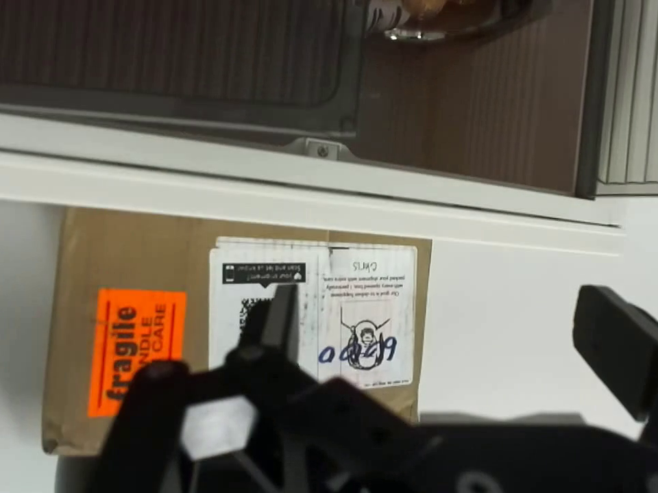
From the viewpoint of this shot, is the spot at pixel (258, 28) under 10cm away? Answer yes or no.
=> no
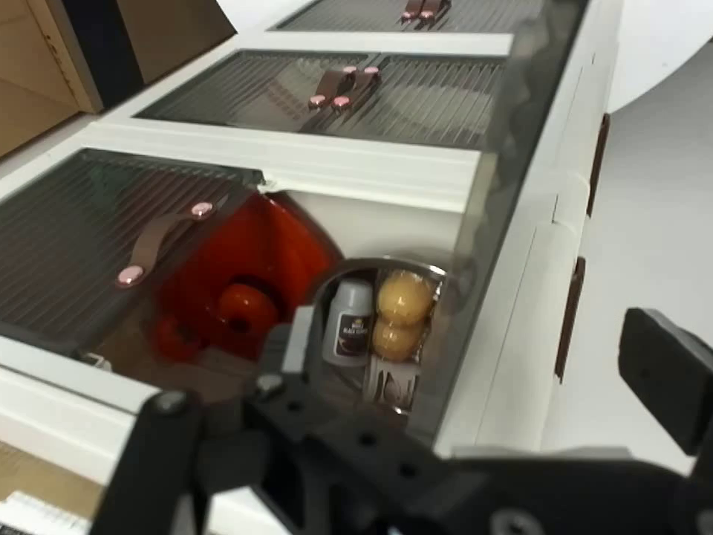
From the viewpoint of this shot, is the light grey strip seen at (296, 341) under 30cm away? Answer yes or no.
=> yes
